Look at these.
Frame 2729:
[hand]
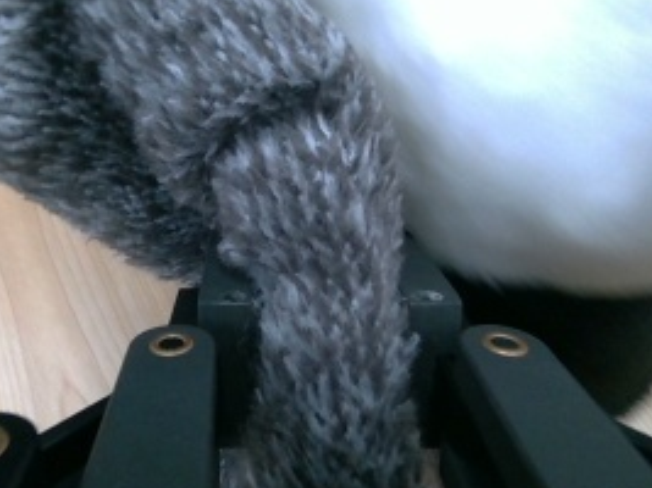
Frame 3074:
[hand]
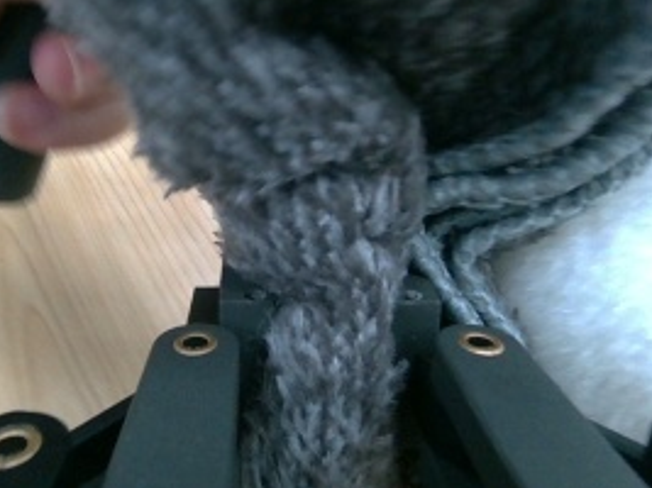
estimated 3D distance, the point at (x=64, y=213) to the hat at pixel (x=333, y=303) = 7.6 inches.
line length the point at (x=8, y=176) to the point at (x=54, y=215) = 4.5 inches.
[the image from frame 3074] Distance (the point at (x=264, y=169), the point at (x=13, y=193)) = 3.4 inches.
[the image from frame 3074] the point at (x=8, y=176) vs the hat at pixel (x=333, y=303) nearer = The hat at pixel (x=333, y=303).
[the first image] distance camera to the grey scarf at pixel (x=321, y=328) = 3.0 inches.
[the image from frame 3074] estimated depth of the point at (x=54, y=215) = 8.9 inches.
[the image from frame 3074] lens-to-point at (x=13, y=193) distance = 4.9 inches.
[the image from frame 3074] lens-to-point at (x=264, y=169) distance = 2.8 inches.
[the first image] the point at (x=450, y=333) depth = 3.2 inches.
